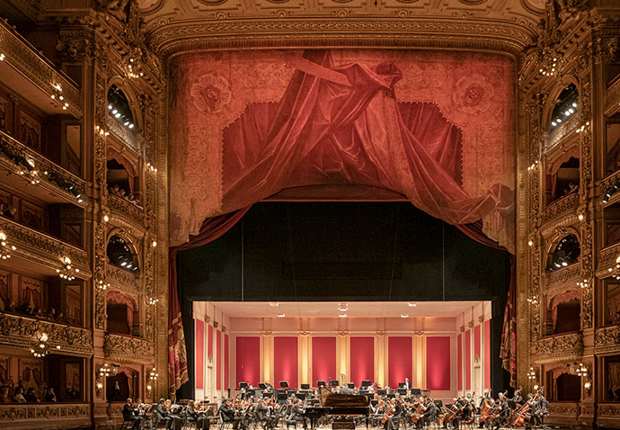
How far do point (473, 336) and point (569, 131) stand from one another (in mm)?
12217

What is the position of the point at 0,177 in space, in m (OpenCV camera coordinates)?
(-8.05, -0.97, 24.83)

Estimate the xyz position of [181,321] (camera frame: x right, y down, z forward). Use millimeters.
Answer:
(-4577, 3781, 33797)

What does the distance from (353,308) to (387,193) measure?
7.29 meters

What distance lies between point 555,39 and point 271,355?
800 inches

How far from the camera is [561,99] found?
31079 mm

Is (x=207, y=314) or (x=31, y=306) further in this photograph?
(x=207, y=314)

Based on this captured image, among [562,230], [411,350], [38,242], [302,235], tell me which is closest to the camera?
[38,242]

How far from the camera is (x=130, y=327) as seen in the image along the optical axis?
3177cm

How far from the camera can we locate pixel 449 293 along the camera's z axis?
115 feet

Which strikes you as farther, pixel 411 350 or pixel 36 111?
pixel 411 350

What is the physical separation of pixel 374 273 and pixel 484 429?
9.53 meters

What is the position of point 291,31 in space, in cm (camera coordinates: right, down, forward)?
(-65, -647, 3326)

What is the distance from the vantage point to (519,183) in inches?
1297

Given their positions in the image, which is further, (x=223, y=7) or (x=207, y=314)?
(x=207, y=314)

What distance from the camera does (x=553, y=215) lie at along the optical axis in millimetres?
30175

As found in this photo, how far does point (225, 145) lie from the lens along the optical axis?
33.5 metres

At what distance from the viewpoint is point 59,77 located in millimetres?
26371

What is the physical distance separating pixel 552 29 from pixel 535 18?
1979mm

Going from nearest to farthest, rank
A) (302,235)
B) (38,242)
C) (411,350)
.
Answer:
(38,242) → (302,235) → (411,350)

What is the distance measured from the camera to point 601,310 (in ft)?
85.9

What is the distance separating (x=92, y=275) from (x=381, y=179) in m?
10.9

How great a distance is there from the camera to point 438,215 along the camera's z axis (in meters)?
32.6
